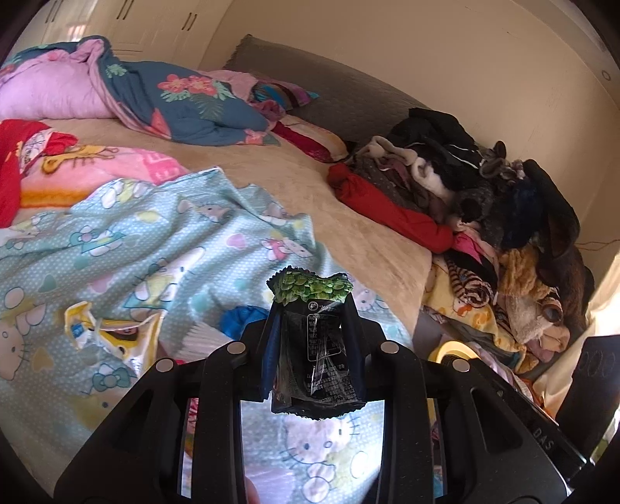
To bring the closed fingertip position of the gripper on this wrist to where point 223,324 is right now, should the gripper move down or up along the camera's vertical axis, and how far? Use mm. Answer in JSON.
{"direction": "down", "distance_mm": 51}

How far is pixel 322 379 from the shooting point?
0.089m

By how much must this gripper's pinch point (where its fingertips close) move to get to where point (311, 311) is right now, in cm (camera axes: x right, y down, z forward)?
(0.1, -0.6, -2.5)

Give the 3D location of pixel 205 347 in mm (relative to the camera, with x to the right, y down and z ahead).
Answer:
(-98, 96, 197)

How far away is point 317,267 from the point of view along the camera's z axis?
397 mm

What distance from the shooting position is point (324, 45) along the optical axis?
1411 mm

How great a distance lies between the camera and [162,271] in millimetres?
237

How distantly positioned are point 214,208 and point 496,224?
93.5cm

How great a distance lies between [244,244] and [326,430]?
0.946ft

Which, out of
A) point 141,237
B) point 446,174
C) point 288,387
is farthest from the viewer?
point 446,174

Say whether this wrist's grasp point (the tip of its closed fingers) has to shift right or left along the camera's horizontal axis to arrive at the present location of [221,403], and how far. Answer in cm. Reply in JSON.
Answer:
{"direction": "left", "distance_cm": 2.4}

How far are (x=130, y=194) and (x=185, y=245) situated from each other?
0.138 m

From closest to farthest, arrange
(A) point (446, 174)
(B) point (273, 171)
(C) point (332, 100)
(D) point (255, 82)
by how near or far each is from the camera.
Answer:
(B) point (273, 171)
(A) point (446, 174)
(D) point (255, 82)
(C) point (332, 100)

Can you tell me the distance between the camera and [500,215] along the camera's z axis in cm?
70.8

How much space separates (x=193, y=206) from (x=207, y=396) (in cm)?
35.0

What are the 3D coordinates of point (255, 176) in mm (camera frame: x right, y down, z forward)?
(-156, -204, 656)

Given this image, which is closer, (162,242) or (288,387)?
(288,387)

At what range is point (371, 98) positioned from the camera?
127.6 centimetres

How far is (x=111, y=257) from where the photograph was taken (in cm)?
22.9

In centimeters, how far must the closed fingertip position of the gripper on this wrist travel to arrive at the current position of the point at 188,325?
17.7

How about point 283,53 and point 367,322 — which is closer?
point 367,322

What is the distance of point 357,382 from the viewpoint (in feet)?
0.235

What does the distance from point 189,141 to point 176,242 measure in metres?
0.512

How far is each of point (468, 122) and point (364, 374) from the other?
1.794m

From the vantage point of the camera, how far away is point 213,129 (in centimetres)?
69.1

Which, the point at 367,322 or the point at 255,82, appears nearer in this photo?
the point at 367,322

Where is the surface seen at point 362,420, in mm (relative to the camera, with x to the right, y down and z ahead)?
(64, 210, 227)
